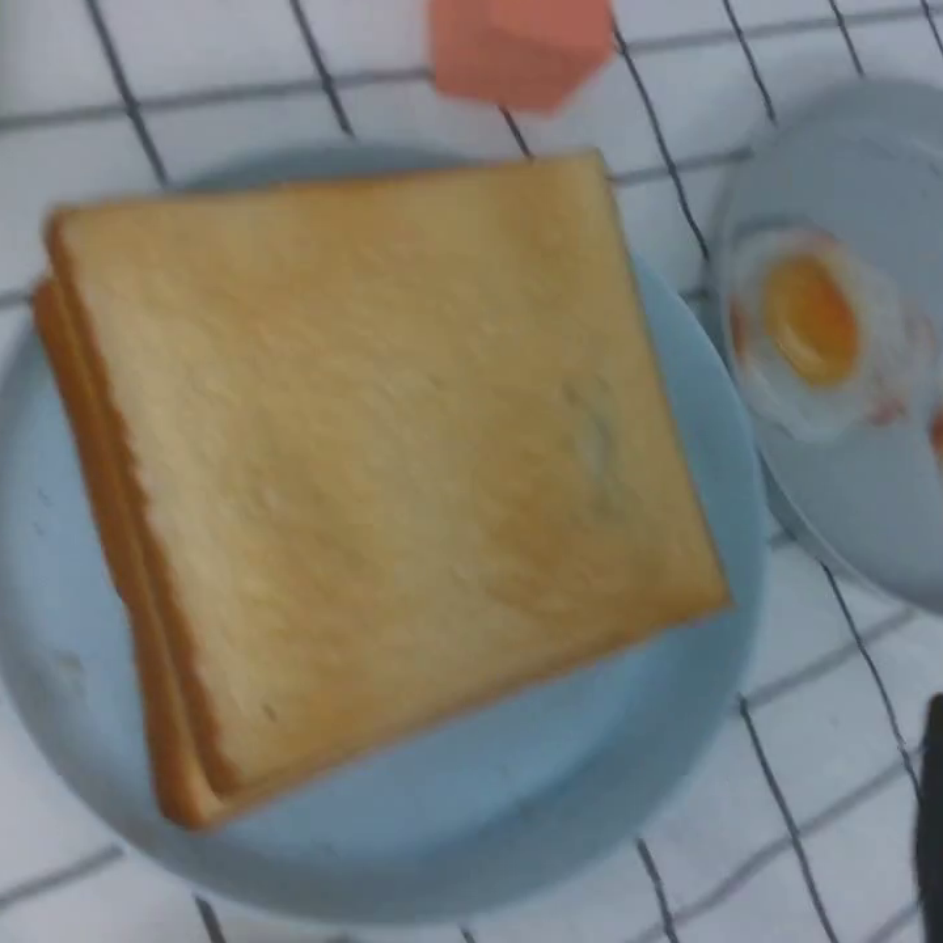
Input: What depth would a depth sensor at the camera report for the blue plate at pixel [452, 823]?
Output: 273 millimeters.
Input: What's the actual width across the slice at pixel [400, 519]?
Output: Just about 119 millimeters.
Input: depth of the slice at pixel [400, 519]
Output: 229 millimeters, roughly.
